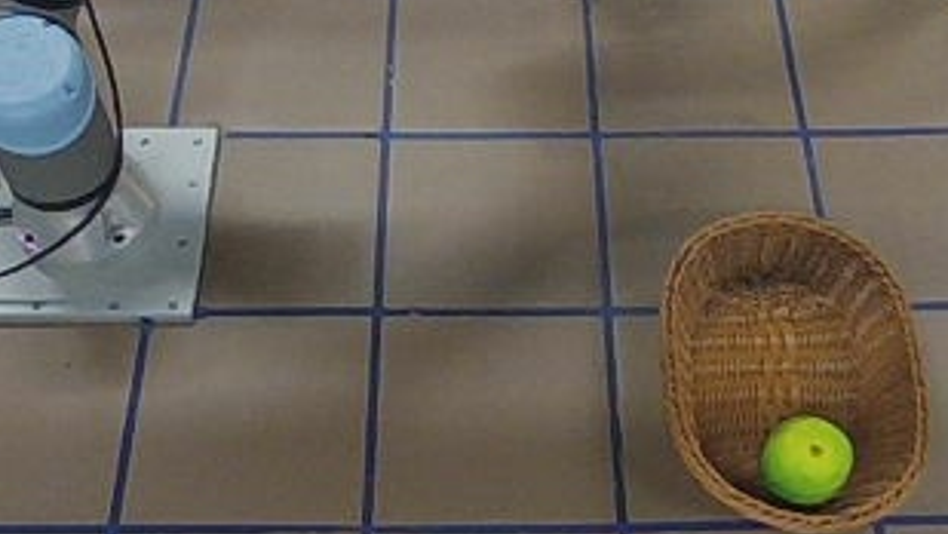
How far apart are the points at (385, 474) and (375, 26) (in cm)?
60.5
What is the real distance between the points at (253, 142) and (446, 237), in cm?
26.3
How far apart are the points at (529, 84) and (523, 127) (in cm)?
7.0
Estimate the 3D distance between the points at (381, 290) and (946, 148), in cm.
65.8
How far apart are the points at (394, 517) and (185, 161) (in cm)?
49.0
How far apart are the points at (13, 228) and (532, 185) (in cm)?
55.7
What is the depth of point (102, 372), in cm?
114.9
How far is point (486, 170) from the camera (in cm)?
127.4
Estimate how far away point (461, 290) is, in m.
1.20
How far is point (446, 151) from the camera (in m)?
1.29
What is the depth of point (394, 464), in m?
1.09
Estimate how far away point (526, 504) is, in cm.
107.2
